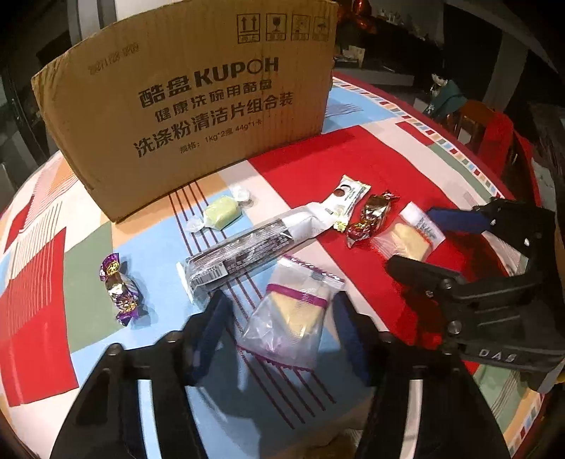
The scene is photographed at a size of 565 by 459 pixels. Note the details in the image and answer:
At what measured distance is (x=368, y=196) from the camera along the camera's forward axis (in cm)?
16.8

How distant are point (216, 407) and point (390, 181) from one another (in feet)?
0.729

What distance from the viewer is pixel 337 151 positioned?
201 millimetres

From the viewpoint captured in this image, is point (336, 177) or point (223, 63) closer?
point (223, 63)

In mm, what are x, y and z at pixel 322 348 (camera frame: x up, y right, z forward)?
(-60, 23, 108)

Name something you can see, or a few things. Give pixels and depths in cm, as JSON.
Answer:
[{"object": "white-and-gold bar", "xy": [344, 198], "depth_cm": 15.3}, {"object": "bench", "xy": [148, 244], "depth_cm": 14.3}, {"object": "red-and-gold candy", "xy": [369, 215], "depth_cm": 13.8}, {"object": "purple candy", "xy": [120, 288], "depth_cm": 10.6}, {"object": "purple-striped packet", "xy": [293, 311], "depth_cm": 11.1}, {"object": "green candy", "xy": [222, 212], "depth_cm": 14.5}]

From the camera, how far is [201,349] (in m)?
0.072

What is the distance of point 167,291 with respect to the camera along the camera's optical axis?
0.407 ft

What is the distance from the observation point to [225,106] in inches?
5.28

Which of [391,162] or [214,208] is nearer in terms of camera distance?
[214,208]

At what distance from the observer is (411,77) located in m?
2.116

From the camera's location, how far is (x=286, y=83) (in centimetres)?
14.2

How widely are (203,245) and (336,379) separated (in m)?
0.119

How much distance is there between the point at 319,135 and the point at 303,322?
19.5 cm

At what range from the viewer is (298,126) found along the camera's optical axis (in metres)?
0.190

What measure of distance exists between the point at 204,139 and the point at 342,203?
0.115 meters

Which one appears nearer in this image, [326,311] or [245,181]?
[326,311]

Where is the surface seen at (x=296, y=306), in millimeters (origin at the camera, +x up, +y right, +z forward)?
(-36, 9, 112)
